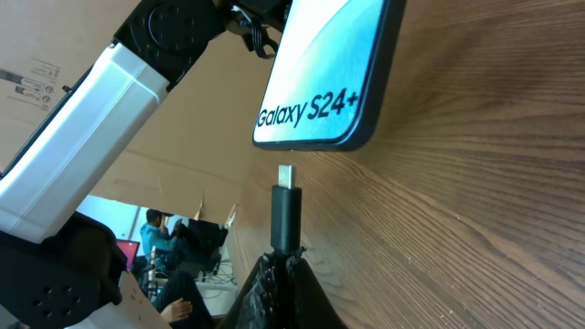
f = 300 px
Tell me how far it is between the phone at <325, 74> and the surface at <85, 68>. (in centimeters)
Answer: Around 75.6 cm, point to point.
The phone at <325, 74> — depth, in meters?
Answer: Somewhere near 0.101 m.
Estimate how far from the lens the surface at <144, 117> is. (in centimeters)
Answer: Maybe 25.4 cm.
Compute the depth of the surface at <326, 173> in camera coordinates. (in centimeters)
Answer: The depth is 52.8 cm.
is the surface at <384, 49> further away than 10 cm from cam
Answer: No
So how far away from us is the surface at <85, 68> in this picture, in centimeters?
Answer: 66.3 cm, roughly.
